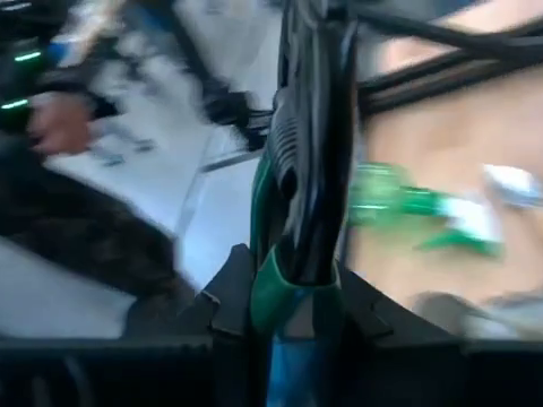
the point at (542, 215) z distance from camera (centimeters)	39.4
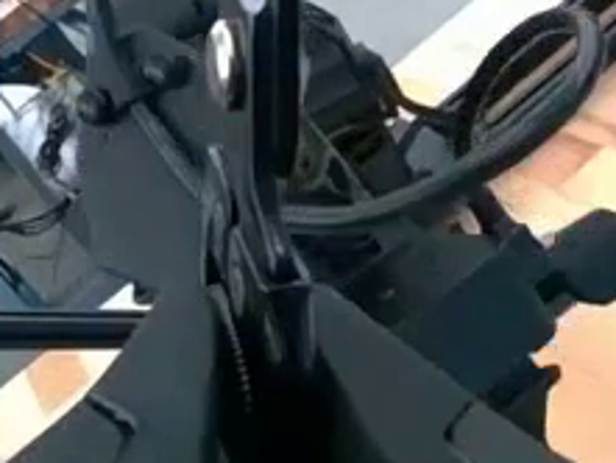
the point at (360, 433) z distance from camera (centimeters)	7.6
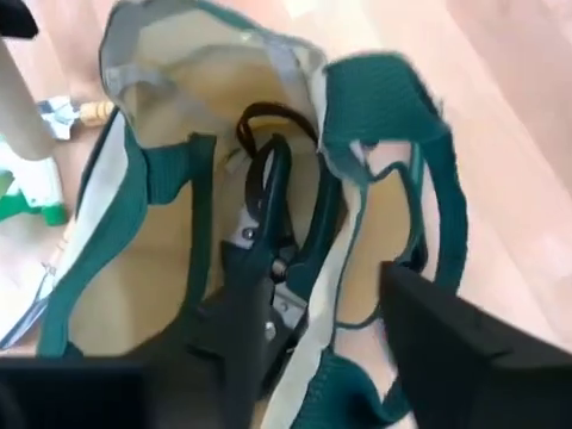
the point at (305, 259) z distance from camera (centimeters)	22.4
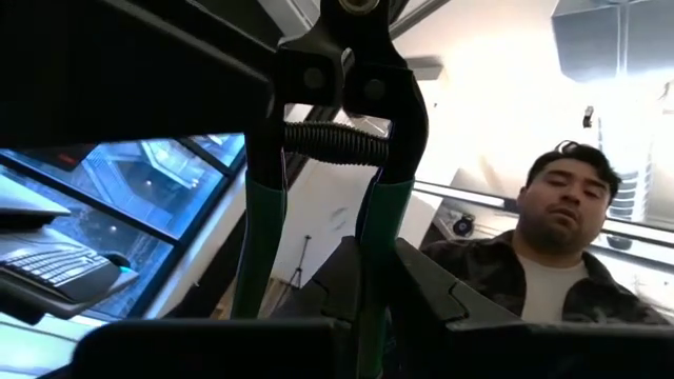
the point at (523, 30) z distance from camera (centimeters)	196.5
